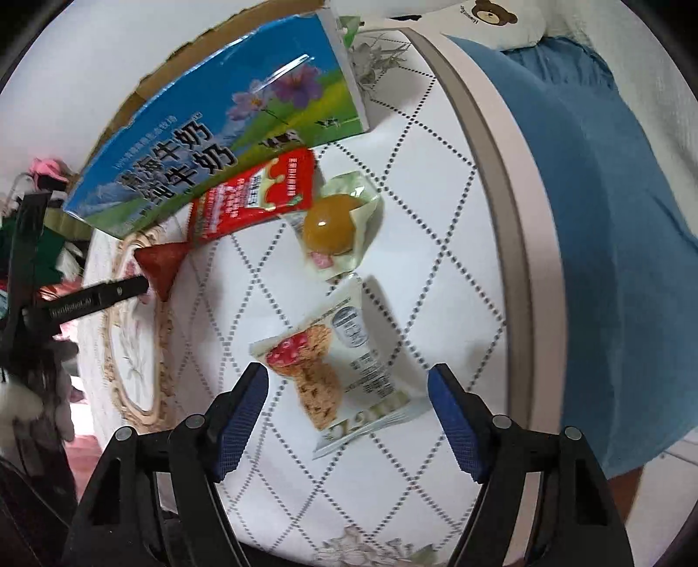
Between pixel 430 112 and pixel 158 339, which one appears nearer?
pixel 430 112

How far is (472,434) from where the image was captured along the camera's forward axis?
0.06m

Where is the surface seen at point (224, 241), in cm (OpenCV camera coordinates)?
(-10.7, -4.8, 21.5)

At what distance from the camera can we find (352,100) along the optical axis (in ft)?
0.51

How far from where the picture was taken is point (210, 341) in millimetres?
206

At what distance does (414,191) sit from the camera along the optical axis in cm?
16.6

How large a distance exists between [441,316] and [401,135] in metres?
0.13

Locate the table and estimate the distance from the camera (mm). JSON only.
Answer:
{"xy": [436, 244], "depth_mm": 158}

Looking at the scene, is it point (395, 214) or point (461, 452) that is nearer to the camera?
point (461, 452)

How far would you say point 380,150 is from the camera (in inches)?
6.99

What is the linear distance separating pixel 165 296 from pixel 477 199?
0.946 ft

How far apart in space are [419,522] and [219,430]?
0.542ft

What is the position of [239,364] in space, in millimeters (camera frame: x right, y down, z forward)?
(-84, 52, 195)

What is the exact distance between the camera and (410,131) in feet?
0.56

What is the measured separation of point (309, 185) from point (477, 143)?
127 mm

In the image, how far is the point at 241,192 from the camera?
20.6cm

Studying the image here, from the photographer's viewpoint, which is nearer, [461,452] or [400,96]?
[461,452]

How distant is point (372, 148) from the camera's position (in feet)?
0.59
